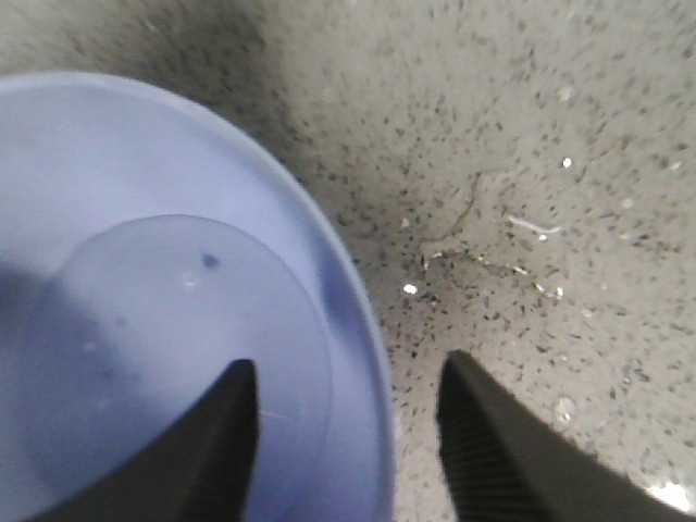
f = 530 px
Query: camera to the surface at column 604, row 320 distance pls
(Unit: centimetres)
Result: 16.1
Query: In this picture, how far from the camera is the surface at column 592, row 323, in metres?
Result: 0.161
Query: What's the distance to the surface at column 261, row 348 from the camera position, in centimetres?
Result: 16.6
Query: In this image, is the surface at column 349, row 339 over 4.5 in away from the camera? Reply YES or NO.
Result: YES
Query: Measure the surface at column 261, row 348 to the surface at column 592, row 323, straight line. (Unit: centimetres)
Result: 10.1
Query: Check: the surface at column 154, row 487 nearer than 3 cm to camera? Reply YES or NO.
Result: NO
